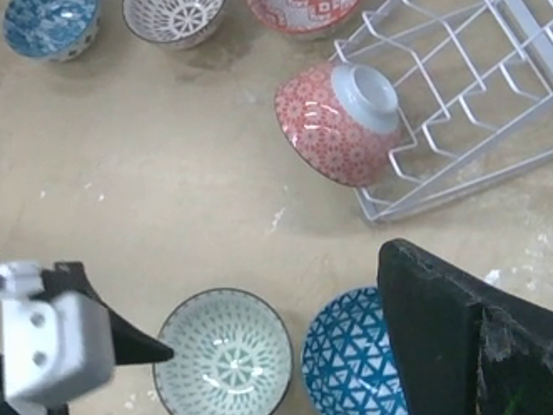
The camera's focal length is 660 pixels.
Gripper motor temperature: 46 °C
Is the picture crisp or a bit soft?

A bit soft

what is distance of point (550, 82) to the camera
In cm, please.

60.3 cm

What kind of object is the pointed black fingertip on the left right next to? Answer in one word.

Bowl

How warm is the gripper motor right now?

The gripper motor is at 46 °C.

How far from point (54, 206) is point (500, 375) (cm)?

63.5 cm

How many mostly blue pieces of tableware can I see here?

Two of them

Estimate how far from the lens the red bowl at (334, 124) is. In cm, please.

51.8 cm

